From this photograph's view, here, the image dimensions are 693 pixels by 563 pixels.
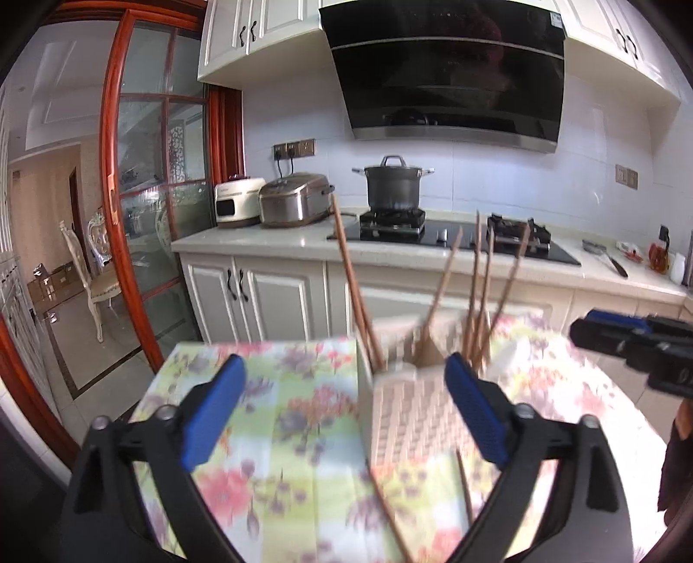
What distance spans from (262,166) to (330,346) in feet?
4.24

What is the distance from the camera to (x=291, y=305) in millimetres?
916

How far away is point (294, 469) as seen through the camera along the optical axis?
246 mm

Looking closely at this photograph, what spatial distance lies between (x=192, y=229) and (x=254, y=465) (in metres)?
1.43

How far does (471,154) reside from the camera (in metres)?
0.99

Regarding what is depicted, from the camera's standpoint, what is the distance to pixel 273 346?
0.47 m

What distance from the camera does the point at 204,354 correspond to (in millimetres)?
447

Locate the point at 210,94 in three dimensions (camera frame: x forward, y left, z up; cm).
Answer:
(111.9, 79.2, 112.0)

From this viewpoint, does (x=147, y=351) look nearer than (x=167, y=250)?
Yes

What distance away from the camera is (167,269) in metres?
1.19

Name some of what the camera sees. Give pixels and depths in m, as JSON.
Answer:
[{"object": "flowered tablecloth", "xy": [282, 390], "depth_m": 0.369}, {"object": "white kitchen counter", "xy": [260, 238], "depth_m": 0.907}, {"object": "grey pot", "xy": [392, 186], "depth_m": 0.840}, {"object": "white woven utensil holder", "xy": [407, 416], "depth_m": 0.207}]

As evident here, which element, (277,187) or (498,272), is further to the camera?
(277,187)

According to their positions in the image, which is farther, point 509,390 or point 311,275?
point 311,275

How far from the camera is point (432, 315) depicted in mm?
257

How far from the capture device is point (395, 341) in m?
0.27

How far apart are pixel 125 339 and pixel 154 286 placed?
1159 mm

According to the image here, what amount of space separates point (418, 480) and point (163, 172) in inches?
60.09

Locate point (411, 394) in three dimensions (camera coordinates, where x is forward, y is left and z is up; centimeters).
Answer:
(19.4, -5.2, -8.6)
